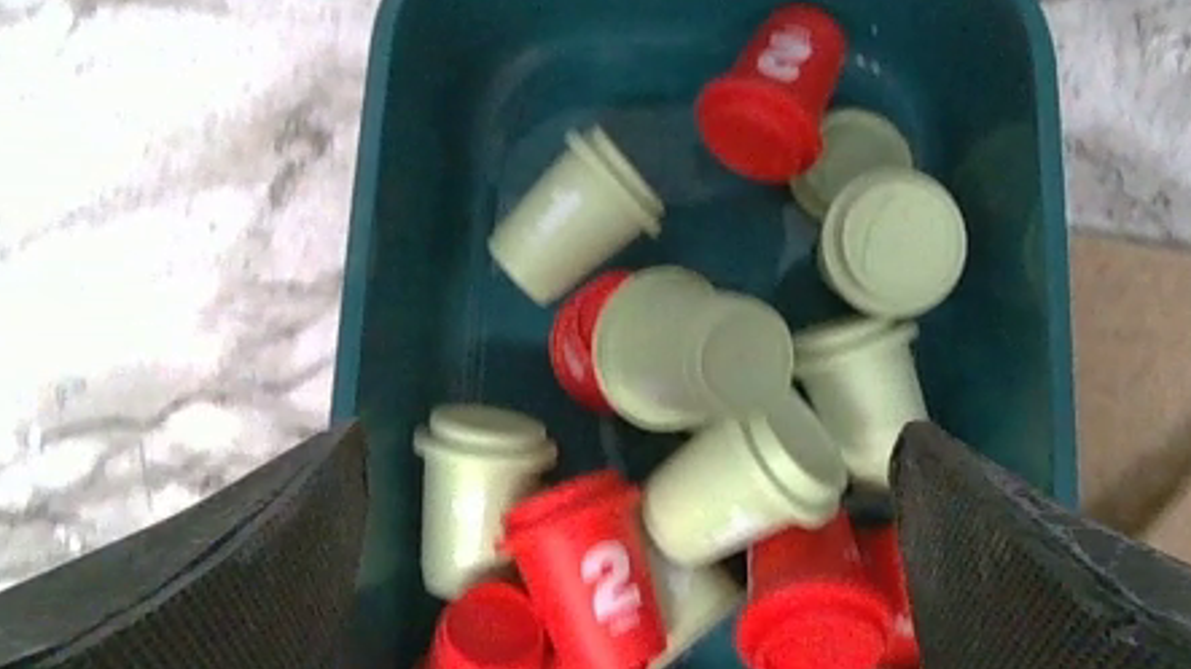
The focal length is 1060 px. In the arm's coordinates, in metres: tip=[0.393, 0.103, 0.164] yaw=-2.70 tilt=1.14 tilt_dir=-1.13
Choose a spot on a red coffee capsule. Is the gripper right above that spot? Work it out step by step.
Red coffee capsule: at (815, 619)
Spot straight below the gripper: (627, 517)
Offset right in the image ≈ 0.042 m
Offset up in the image ≈ -0.023 m
Image right, in the arm's axes = (cos(yaw), sin(yaw)) = (cos(-2.70), sin(-2.70)) = (-0.904, -0.427)
Image up, in the arm's axes = (-sin(yaw), cos(yaw)) = (0.427, -0.904)
Move = offset right × image right + offset up × image up = 0.042 × (-0.904, -0.427) + (-0.023) × (0.427, -0.904) = (-0.048, 0.003) m
Target = tip + move = (0.393, 0.103) + (-0.048, 0.003) = (0.345, 0.106) m
Length of the move = √((-0.048)² + 0.003²) = 0.048 m
Lined up (within 0.02 m)? 0.048 ≥ 0.02, so no
